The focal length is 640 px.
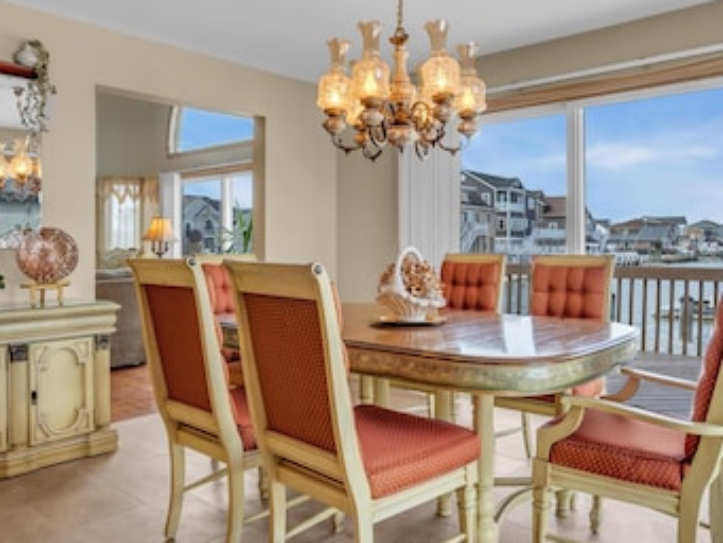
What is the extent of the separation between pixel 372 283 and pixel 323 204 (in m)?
0.77

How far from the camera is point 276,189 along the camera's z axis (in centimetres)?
498

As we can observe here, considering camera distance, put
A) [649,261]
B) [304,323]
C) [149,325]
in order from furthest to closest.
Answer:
[649,261] → [149,325] → [304,323]

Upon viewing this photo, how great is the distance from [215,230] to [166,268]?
5.97m

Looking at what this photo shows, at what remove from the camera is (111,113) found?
8562 mm

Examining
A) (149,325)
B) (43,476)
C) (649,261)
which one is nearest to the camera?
(149,325)

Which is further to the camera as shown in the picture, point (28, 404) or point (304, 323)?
point (28, 404)

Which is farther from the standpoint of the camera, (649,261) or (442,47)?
(649,261)

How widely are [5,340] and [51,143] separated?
121 centimetres

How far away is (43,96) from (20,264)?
971 millimetres

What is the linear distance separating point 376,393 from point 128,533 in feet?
3.77

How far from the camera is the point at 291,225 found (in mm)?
5075

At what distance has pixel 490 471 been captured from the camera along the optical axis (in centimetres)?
213

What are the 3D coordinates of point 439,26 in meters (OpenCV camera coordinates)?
(0.32, -1.00, 2.53)

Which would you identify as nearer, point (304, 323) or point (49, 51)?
point (304, 323)

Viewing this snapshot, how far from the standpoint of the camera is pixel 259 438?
6.67ft

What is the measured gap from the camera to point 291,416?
1910 mm

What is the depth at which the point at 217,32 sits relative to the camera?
4.03 m

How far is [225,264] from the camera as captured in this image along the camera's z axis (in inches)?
76.3

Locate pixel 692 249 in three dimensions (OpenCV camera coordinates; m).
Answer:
(2.03, -0.14, 3.86)

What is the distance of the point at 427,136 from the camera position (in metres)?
2.75

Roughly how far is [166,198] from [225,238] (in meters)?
1.36

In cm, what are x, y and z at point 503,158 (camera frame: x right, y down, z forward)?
(105, -84, 462)
